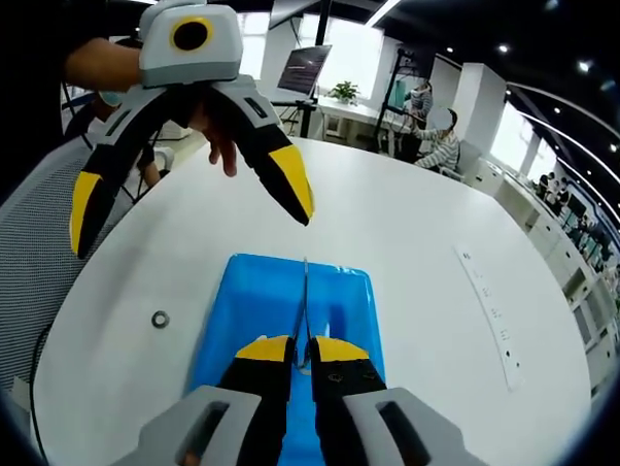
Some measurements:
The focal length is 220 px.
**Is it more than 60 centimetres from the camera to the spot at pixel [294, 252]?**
no

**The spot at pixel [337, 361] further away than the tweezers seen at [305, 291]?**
no

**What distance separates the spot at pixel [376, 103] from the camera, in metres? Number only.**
3.414

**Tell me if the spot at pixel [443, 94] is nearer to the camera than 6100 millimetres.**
yes

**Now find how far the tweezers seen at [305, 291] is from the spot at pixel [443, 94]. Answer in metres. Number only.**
4.678

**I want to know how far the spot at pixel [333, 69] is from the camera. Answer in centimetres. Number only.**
309.4

